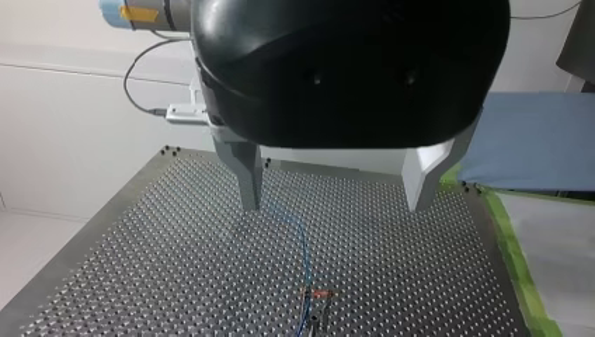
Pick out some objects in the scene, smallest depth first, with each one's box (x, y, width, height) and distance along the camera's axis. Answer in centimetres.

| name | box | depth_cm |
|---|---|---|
| blue cable | [274, 208, 38, 129] | 77.9 |
| white sheet | [498, 194, 97, 143] | 89.6 |
| blue sheet | [457, 93, 138, 98] | 120.7 |

